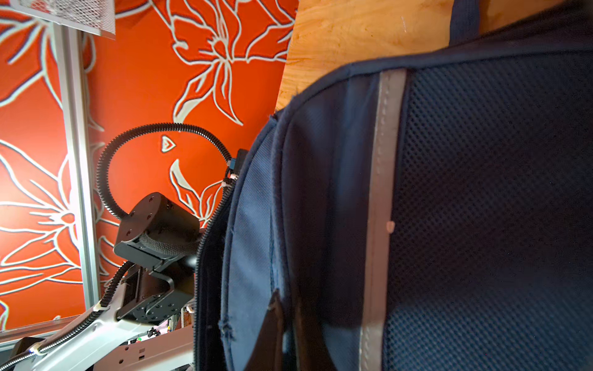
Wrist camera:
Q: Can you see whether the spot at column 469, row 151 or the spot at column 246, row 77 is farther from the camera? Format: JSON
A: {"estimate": "spot at column 246, row 77"}
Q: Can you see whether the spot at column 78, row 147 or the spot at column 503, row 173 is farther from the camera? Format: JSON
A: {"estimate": "spot at column 78, row 147"}
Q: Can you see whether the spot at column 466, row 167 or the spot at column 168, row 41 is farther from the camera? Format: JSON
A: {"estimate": "spot at column 168, row 41"}
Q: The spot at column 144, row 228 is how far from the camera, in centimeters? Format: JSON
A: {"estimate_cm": 21.4}
